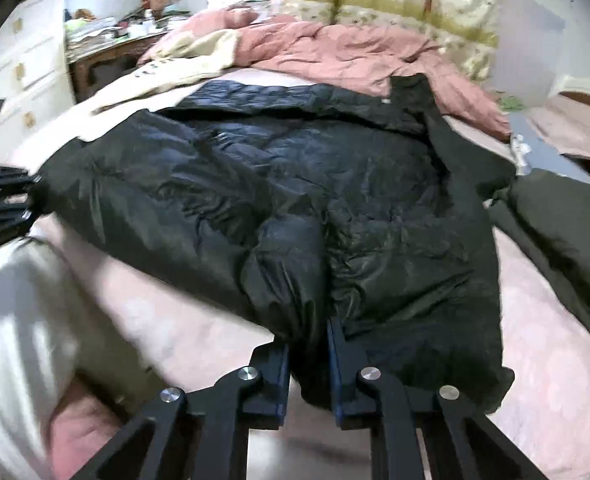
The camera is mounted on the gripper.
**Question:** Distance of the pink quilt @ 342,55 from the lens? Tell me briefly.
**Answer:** Roughly 0.696 m.

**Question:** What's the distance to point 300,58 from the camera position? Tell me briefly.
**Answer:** About 0.671 m from the camera.

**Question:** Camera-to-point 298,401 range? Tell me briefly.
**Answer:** About 0.134 m from the camera.

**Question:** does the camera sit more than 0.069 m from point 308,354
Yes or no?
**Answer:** Yes.

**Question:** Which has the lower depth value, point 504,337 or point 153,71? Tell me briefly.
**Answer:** Closer: point 504,337

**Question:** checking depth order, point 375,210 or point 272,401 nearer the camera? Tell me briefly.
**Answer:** Should be point 272,401.

